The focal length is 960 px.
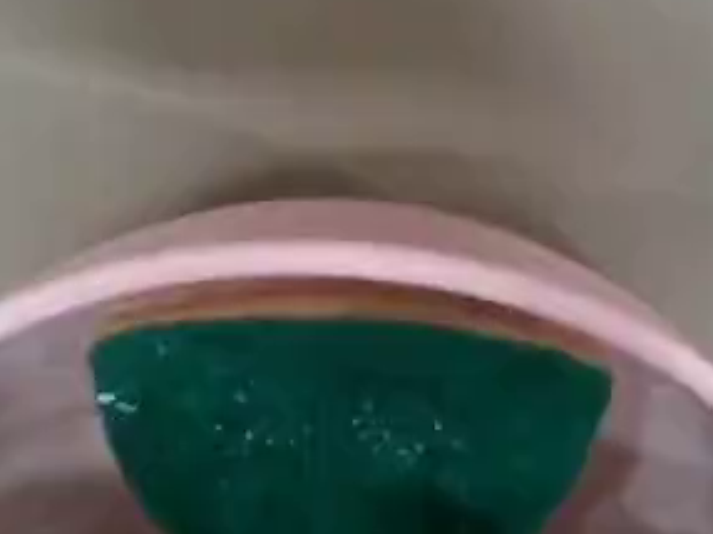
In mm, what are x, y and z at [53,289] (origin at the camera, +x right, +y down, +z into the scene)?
(-30, 2, 97)

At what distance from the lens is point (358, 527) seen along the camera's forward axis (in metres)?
0.121

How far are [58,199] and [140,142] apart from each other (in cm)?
1.6

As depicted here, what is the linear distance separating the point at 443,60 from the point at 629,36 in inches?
1.04

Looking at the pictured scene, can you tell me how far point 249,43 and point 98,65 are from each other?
22mm

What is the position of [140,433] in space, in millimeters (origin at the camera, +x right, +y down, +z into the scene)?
(-26, 20, 121)

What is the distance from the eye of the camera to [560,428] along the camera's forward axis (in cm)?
12.1

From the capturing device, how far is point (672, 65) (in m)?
0.133

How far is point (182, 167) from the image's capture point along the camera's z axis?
0.474ft

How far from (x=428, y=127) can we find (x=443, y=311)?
1.37 inches

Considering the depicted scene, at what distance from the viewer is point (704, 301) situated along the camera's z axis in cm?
15.0

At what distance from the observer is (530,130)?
0.456 feet

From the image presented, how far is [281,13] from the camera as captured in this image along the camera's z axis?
133 millimetres

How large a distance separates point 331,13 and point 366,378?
51 millimetres

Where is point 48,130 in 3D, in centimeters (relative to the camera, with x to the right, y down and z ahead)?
(-4.5, -2.0, 14.3)

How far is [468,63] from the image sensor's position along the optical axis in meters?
0.135

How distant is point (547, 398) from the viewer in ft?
0.392

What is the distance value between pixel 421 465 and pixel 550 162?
0.164 feet
